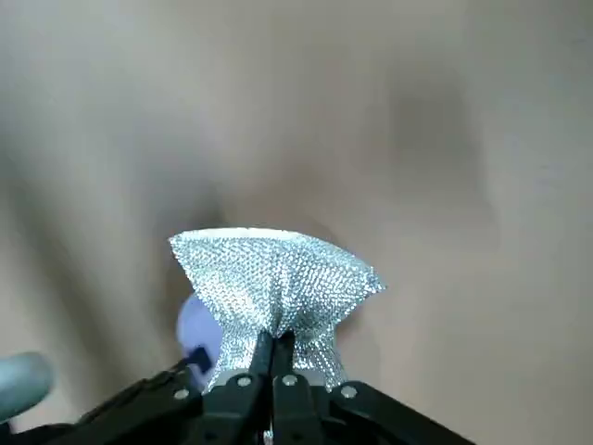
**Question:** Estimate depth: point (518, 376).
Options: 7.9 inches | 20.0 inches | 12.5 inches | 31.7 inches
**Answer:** 12.5 inches

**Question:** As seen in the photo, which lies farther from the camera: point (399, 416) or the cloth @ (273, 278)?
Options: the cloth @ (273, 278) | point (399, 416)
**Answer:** the cloth @ (273, 278)

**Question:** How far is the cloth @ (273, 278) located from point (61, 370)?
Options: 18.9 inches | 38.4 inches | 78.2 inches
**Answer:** 18.9 inches

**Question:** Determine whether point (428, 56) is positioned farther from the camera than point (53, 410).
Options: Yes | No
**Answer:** No

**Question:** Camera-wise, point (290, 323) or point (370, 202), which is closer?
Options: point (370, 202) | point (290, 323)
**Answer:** point (290, 323)

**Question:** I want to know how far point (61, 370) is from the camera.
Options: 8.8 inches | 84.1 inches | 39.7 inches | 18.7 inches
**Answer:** 18.7 inches

